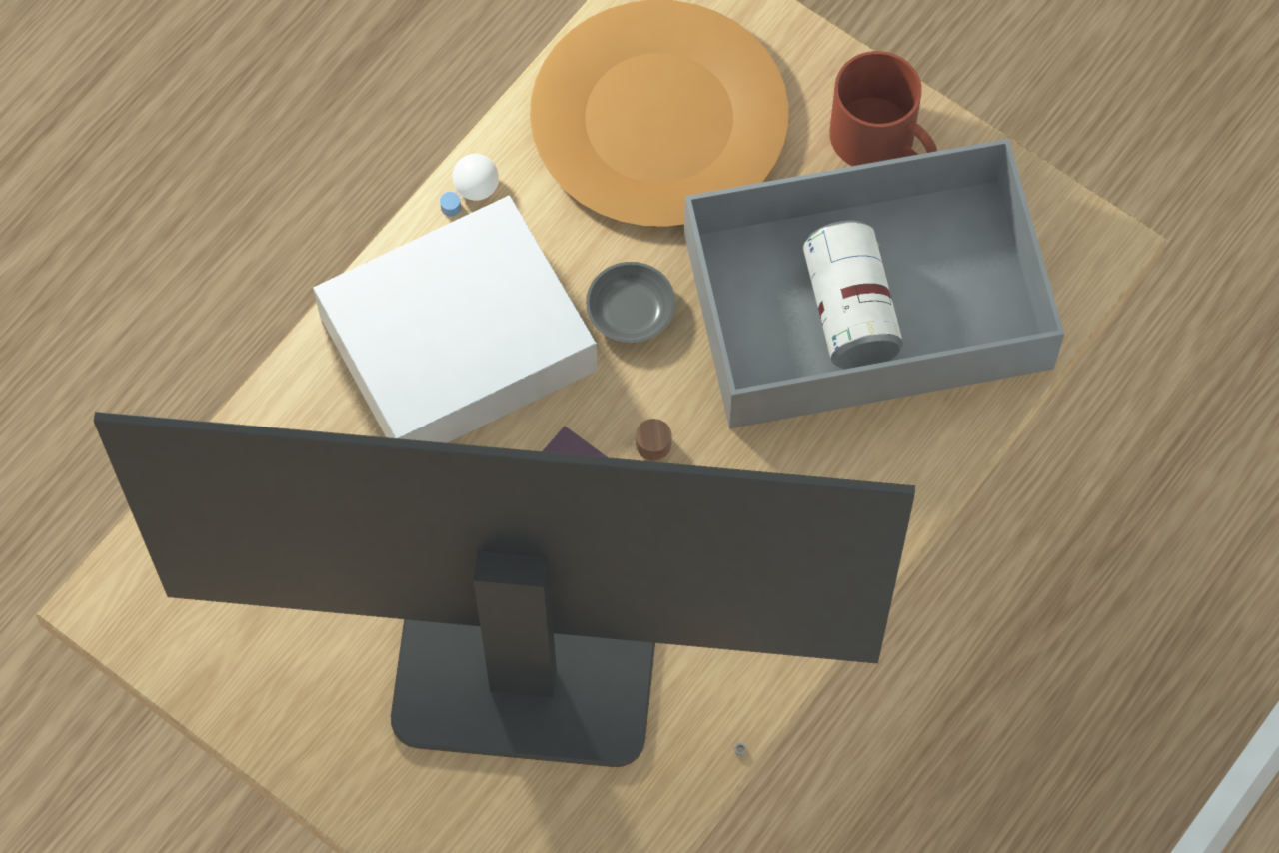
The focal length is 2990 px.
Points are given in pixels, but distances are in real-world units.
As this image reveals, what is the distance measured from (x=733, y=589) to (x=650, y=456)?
32.3 cm

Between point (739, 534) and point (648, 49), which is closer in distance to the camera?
point (739, 534)

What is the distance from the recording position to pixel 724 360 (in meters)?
2.627

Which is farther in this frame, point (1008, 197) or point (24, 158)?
point (24, 158)

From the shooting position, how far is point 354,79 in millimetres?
3785

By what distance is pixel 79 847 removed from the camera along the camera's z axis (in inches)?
133.29

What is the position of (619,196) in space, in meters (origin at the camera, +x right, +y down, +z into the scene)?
(-0.019, -0.213, 2.764)

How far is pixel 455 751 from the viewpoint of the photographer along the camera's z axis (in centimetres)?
255.8

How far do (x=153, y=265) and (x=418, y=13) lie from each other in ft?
1.569

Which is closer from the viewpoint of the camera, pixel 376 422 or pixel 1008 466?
pixel 376 422

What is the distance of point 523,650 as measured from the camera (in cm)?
246.6

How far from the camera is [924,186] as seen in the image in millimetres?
2760

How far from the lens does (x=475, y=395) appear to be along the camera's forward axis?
2.632m

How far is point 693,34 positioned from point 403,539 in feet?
2.361

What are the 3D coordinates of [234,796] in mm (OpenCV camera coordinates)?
(-462, 422, 3409)

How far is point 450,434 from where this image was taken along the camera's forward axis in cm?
266.5

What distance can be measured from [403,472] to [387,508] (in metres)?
0.077
